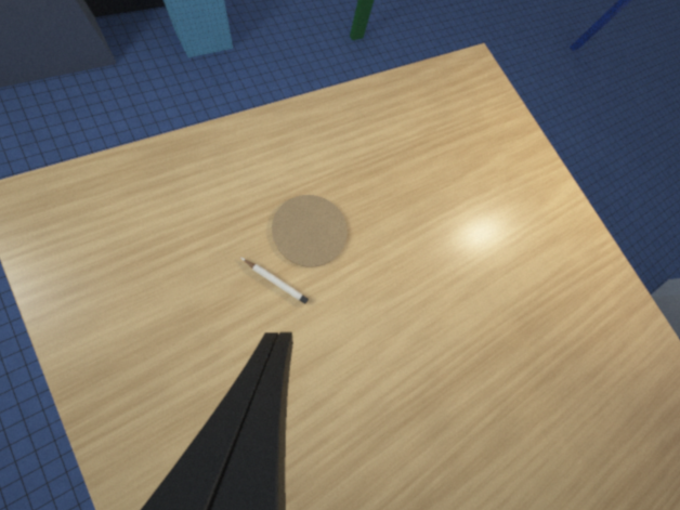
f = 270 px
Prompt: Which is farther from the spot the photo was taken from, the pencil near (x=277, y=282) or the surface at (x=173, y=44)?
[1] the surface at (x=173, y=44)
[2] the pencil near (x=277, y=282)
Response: 1

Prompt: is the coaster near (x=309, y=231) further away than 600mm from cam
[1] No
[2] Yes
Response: 1

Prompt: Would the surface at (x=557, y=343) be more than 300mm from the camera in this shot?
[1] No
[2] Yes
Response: 2

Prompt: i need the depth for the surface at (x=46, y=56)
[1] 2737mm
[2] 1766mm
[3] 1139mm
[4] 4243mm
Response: 3

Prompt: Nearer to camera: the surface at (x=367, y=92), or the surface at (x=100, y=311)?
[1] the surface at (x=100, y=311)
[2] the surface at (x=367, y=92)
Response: 1

